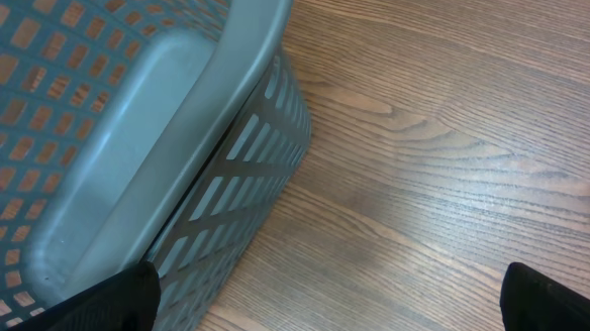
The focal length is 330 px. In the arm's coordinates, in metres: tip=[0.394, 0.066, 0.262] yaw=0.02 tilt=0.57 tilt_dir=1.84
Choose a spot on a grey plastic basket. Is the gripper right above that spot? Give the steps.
Grey plastic basket: pixel (156, 117)
Going straight down, the gripper lands at: (362, 220)
Error right in the image ≈ -0.247 m
Error up in the image ≈ 0.118 m
Image right, in the arm's axes = (cos(yaw), sin(yaw)) = (cos(0.02), sin(0.02)) = (1.000, 0.020)
Image up, in the arm's axes = (-sin(yaw), cos(yaw)) = (-0.020, 1.000)
Move = error right * image right + error up * image up = -0.247 * (1.000, 0.020) + 0.118 * (-0.020, 1.000) = (-0.249, 0.113) m
Target = tip + move = (0.394, 0.066) + (-0.249, 0.113) = (0.145, 0.179) m
Distance to move = sqrt((-0.249)^2 + 0.113^2) = 0.273 m
Lined up (within 0.02 m)? 0.273 >= 0.02, so no
